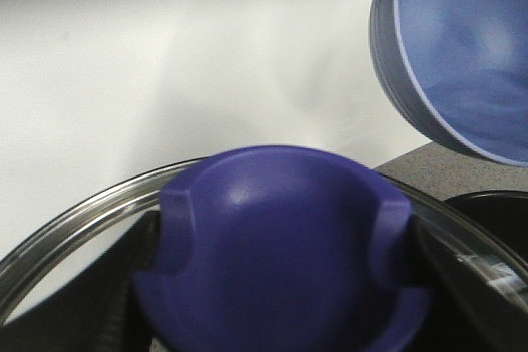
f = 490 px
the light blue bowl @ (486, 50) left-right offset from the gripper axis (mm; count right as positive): 125
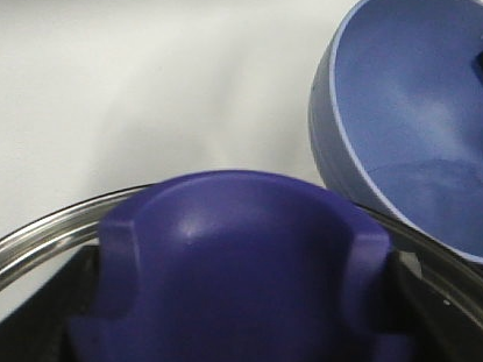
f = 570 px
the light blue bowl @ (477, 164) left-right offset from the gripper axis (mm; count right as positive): 134
